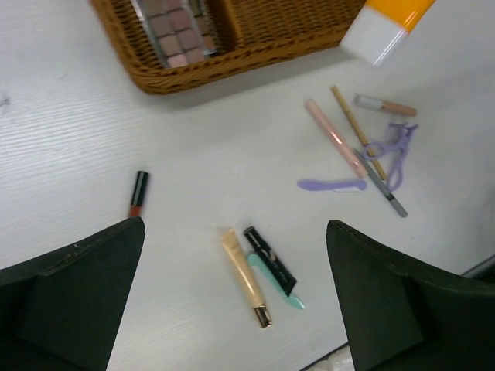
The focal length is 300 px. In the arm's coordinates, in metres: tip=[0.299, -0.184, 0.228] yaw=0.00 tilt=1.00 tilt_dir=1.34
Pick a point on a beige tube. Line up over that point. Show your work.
Beige tube: pixel (229, 239)
Where the gripper would land: (178, 217)
Gap right in the image ≈ 0.058 m
Gap up in the image ≈ -0.026 m
Image right, in the arm's axes = (cos(yaw), sin(yaw)) = (cos(0.00), sin(0.00)) = (1.000, 0.000)
Image up, in the arm's axes = (-sin(yaw), cos(yaw)) = (0.000, 1.000)
Move = gap right × image right + gap up × image up = 0.058 × (1.000, 0.000) + (-0.026) × (0.000, 1.000) = (0.058, -0.026) m
Target = tip + move = (0.299, -0.184) + (0.058, -0.026) = (0.357, -0.210) m
Distance to move = √(0.058² + (-0.026)²) = 0.064 m
Lined up before moving (within 0.02 m)? 0.064 ≥ 0.02, so no
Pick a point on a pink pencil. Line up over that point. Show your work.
Pink pencil: pixel (313, 108)
Where the gripper would land: (178, 217)
Gap right in the image ≈ 0.169 m
Gap up in the image ≈ 0.143 m
Image right, in the arm's axes = (cos(yaw), sin(yaw)) = (cos(0.00), sin(0.00)) = (1.000, 0.000)
Image up, in the arm's axes = (-sin(yaw), cos(yaw)) = (0.000, 1.000)
Move = gap right × image right + gap up × image up = 0.169 × (1.000, 0.000) + 0.143 × (0.000, 1.000) = (0.169, 0.143) m
Target = tip + move = (0.299, -0.184) + (0.169, 0.143) = (0.468, -0.041) m
Distance to move = √(0.169² + 0.143²) = 0.221 m
Lined up before moving (within 0.02 m)? 0.221 ≥ 0.02, so no
